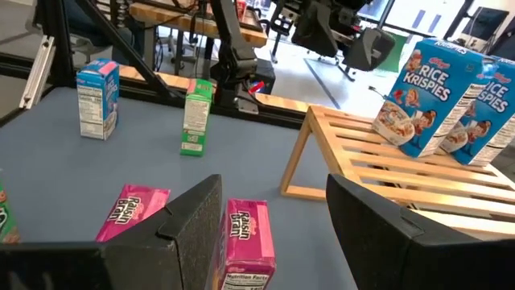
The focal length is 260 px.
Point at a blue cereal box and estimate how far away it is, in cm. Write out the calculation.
Location: (446, 75)
Edge pixels: (402, 70), (461, 115)
Apparent span = sqrt((461 - 402)**2 + (115 - 70)**2) = 74 px
Real span ~ 8.3 cm
Distance from the camera = focal length * real span / apparent span = 260 * 8.3 / 74 = 29.2 cm
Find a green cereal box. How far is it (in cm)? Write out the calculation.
Location: (199, 93)
Edge pixels: (190, 154), (201, 79)
Apparent span = sqrt((201 - 190)**2 + (154 - 79)**2) = 76 px
Real span ~ 13.5 cm
Distance from the camera = focal length * real span / apparent span = 260 * 13.5 / 76 = 46.2 cm
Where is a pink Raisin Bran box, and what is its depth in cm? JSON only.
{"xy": [142, 200], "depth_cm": 22.6}
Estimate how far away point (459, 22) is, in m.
3.760
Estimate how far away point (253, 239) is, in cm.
21.7
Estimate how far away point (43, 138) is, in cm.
43.2
